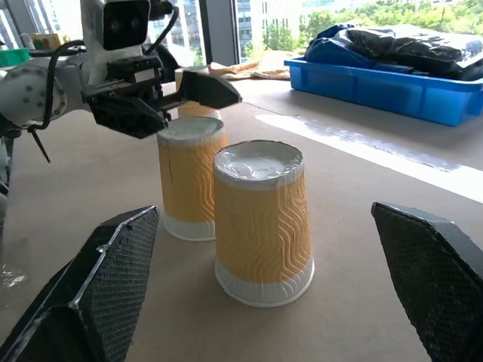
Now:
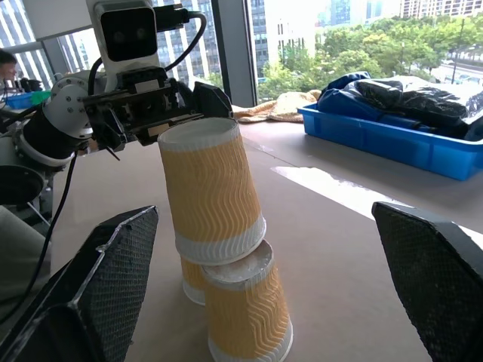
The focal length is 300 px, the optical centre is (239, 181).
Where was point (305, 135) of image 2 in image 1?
[291, 90]
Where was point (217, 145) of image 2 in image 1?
moved
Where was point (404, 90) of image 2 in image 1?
[397, 36]
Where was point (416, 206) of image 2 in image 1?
[410, 143]
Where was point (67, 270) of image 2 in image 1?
on the gripper
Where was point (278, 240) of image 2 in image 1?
hidden
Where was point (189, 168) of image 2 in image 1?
moved
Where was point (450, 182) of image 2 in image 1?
[443, 126]
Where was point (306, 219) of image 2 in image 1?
hidden
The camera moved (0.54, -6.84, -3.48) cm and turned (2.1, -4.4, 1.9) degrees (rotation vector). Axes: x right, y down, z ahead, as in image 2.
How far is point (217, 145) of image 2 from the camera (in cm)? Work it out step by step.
In image 1: it moved, so can't triangulate
Depth ~ 17.3 cm
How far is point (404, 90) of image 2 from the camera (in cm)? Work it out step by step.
In image 1: (397, 36)
Lens distortion: small
With the camera's turn undone = (397, 36) rotated by (-2.1, 4.4, -1.9) degrees = (420, 38)
Parallax in y = 38 - 90 = -52 px
Pixels from centre = 38 - 181 = -143 px
Depth = (focal length * move down - pixels from centre * move ahead) / parallax = (300 * (-6.84) - (-143) * (-3.48)) / (-52) = (-2052 - 497.64) / (-52) = -2549.64 / (-52) = 49.0 cm
